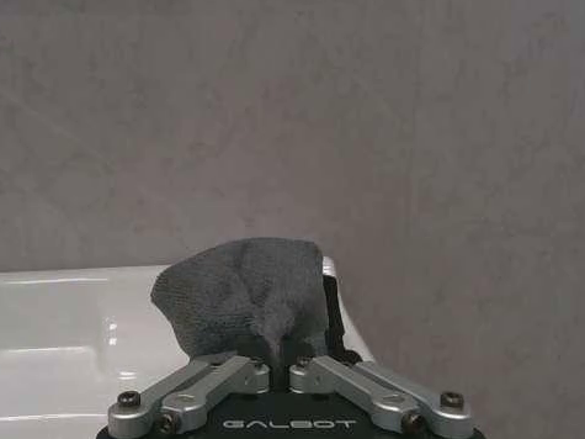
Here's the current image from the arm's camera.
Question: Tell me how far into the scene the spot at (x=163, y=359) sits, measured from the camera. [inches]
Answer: 15.8 in

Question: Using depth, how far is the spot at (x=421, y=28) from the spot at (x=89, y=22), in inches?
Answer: 11.3 in

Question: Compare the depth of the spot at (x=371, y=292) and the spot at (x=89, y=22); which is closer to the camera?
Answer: the spot at (x=89, y=22)

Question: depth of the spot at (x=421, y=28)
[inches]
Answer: 17.5 in

